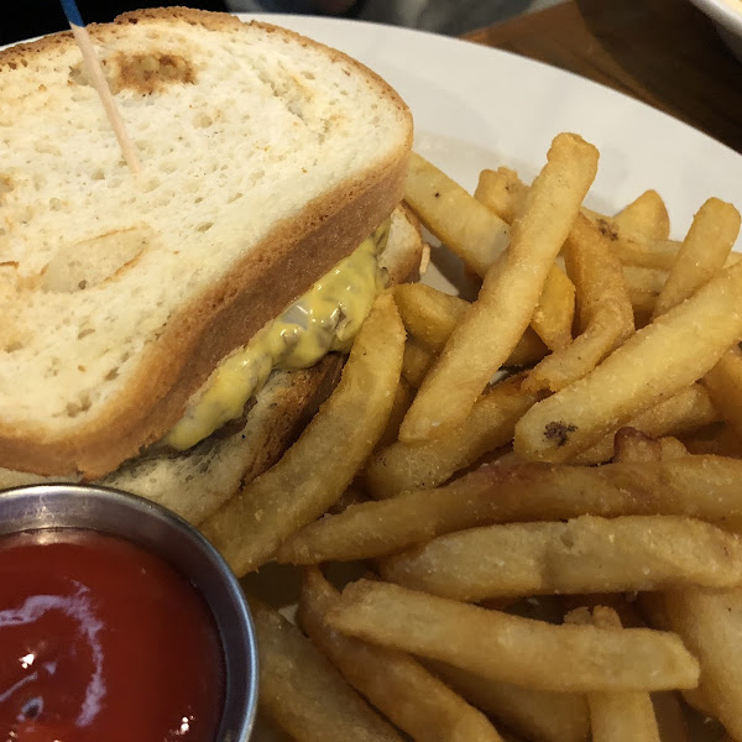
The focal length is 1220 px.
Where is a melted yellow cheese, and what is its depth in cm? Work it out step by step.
Position in the image: (288, 341)
Edge pixels: (170, 445), (387, 235)
Apparent size = √((387 - 170)² + (445 - 235)²) = 302 px
True size ≈ 6.9 cm
Depth = focal length × true size / apparent size = 1220 × 6.9 / 302 = 27.9 cm
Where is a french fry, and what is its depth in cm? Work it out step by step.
Position in the image: (513, 643)
Edge pixels: (332, 610), (695, 677)
Apparent size = √((695 - 332)² + (677 - 610)²) = 369 px
True size ≈ 6.5 cm
Depth = focal length × true size / apparent size = 1220 × 6.5 / 369 = 21.5 cm
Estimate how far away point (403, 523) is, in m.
0.23
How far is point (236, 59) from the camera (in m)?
0.31
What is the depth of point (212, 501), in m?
0.27
